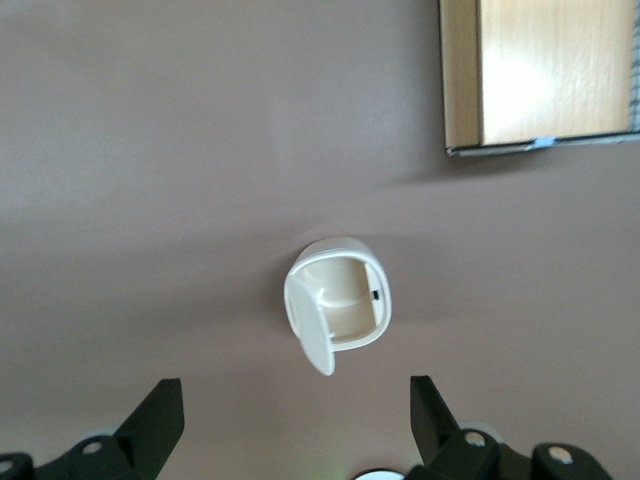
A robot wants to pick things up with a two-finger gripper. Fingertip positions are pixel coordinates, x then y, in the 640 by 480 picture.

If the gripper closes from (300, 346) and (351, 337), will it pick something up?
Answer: Yes

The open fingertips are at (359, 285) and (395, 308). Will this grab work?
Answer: Yes

